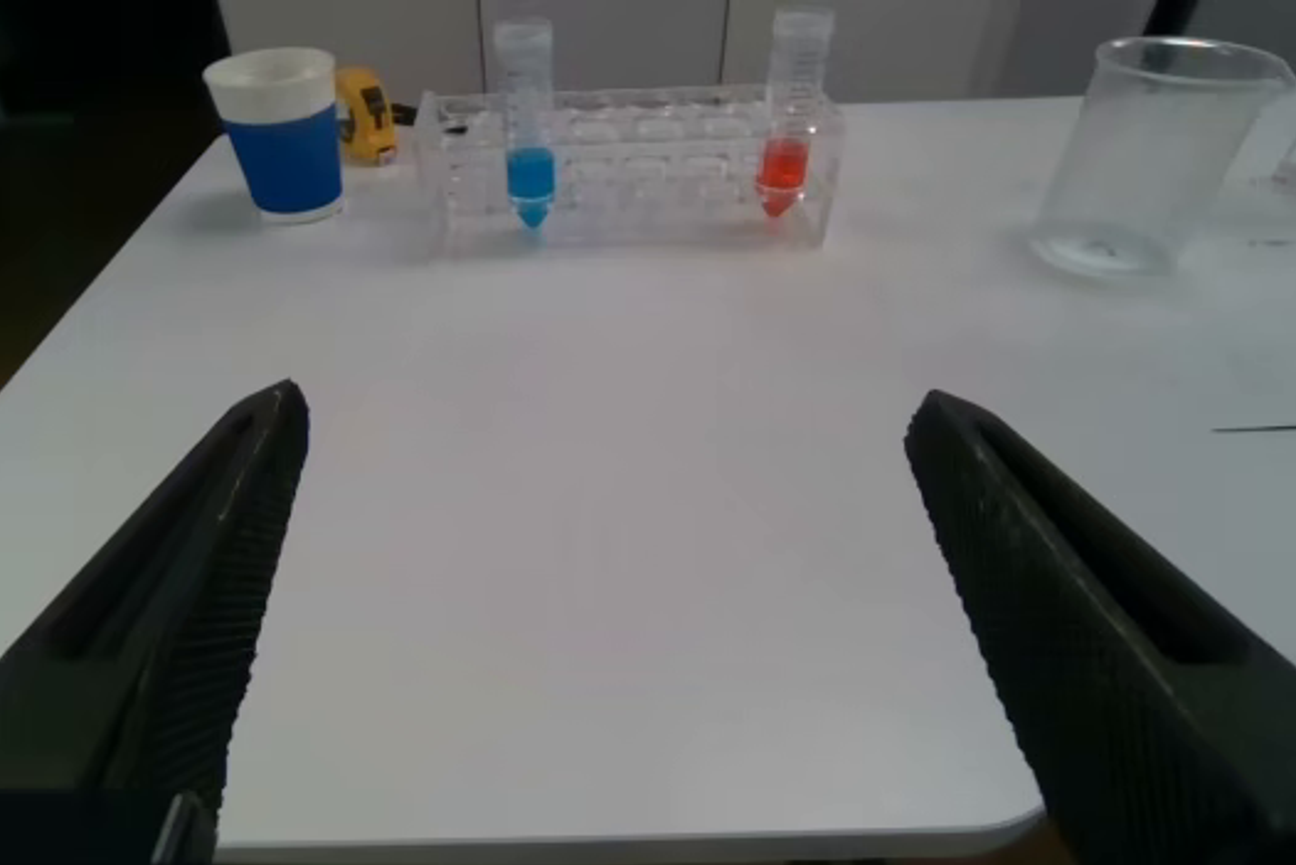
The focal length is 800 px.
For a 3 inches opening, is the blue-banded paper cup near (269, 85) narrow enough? Yes.
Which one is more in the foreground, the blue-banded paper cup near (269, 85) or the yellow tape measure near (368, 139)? Should be the blue-banded paper cup.
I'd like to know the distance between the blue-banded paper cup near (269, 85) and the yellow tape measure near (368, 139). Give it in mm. 131 millimetres
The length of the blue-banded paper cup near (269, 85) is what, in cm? I'd guess 10.6 centimetres.
